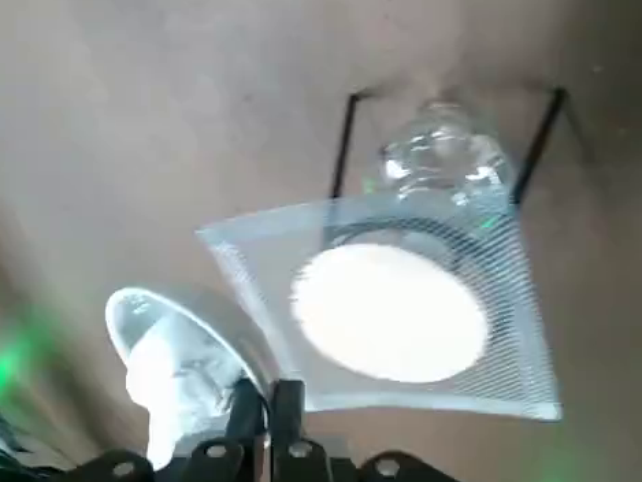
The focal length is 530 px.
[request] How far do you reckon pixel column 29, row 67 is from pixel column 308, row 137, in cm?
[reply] around 21.7 cm
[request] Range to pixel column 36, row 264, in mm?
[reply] around 544 mm
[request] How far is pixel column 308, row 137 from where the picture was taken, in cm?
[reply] around 33.6 cm
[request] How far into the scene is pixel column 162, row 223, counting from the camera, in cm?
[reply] around 43.7 cm
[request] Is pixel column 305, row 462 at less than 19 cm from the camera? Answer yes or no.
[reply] yes
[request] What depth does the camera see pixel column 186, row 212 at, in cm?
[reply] around 41.8 cm
